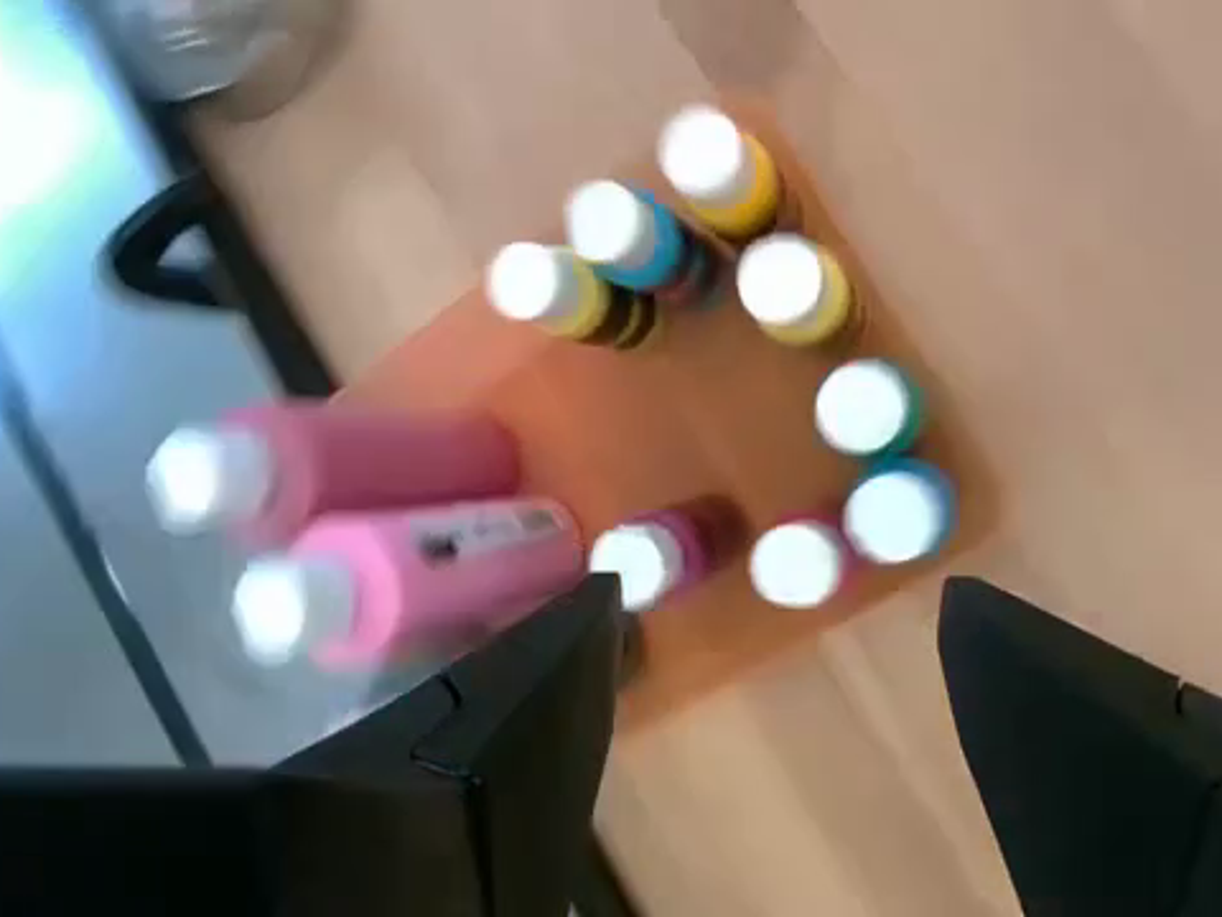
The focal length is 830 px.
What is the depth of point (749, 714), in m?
0.367
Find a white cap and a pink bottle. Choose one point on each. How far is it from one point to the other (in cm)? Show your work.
White cap: pixel (212, 469), depth ≈ 25.0 cm
Pink bottle: pixel (301, 459), depth ≈ 27.0 cm
Offset across the image ≈ 1.8 cm
Depth offset = 27.0 - 25.0 = 2.0 cm
Total distance = sqrt(offset across the image^2 + depth offset^2) = sqrt(1.8^2 + 2.0^2) = 2.7 cm
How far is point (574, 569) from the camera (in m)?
0.376
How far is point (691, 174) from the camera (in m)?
0.262
